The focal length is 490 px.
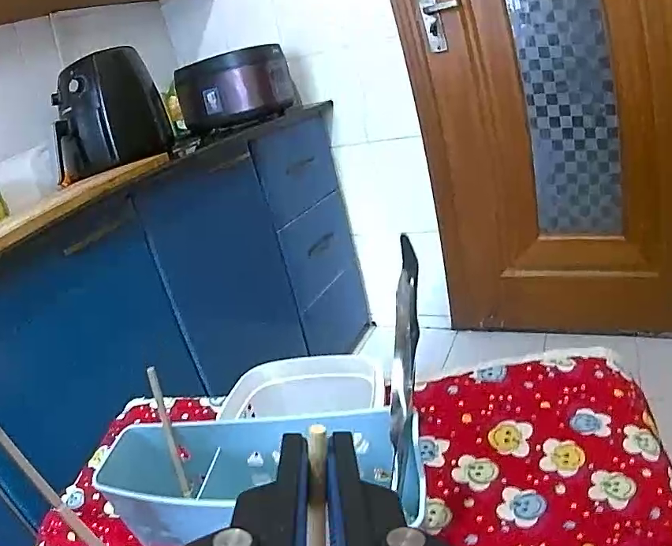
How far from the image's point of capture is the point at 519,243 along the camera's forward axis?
1.34 m

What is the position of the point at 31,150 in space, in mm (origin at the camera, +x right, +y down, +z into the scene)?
(-794, -347, 1068)

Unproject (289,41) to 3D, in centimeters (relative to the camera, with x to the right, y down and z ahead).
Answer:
(-13.2, -71.4, 136.2)

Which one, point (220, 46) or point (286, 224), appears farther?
point (220, 46)

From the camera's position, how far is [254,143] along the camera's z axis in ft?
3.69

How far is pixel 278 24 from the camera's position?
4.428ft

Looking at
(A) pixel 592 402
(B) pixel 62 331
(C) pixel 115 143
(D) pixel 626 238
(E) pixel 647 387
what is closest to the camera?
(A) pixel 592 402

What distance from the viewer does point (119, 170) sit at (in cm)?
84.5

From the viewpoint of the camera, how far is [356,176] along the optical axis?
1494mm

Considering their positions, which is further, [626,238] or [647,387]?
[626,238]

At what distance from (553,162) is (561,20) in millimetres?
395

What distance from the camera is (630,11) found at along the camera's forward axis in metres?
0.92

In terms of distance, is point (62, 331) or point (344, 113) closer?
point (62, 331)

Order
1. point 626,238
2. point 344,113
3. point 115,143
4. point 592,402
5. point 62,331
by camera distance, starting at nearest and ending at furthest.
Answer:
point 592,402, point 62,331, point 115,143, point 626,238, point 344,113

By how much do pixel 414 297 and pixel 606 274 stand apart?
4.129ft

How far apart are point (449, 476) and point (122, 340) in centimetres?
62.8

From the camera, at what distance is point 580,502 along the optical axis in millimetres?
300

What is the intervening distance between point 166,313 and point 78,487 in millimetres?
470

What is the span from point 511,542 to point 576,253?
3.820ft

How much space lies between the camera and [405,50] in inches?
48.00

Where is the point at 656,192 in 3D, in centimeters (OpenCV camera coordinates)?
(86.8, -24.0, 109.5)

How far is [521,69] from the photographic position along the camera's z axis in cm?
112.7

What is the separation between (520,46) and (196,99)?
859mm
